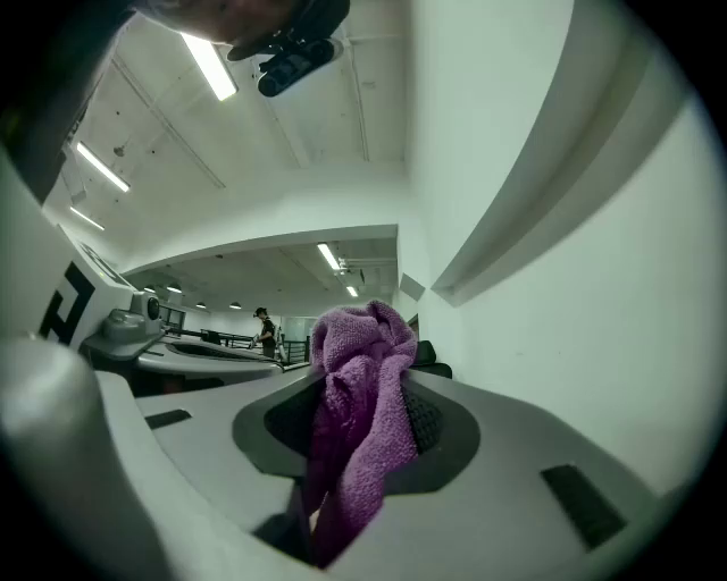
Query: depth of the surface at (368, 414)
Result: Close to 0.088 meters.
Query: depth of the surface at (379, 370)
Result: Close to 0.097 meters.
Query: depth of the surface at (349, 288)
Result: Close to 5.363 meters.
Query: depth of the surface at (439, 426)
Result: Close to 0.056 meters.
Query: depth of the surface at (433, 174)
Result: Close to 0.875 meters.
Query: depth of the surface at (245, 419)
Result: Close to 0.046 meters.
